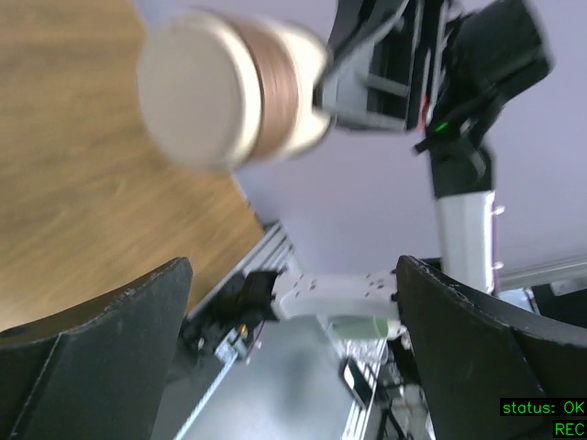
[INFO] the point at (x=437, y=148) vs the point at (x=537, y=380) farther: point at (x=437, y=148)
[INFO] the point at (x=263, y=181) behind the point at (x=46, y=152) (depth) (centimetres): 38
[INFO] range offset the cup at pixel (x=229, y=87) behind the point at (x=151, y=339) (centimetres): 3
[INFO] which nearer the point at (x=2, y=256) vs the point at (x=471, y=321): point at (x=471, y=321)
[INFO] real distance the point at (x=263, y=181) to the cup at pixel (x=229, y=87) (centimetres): 76
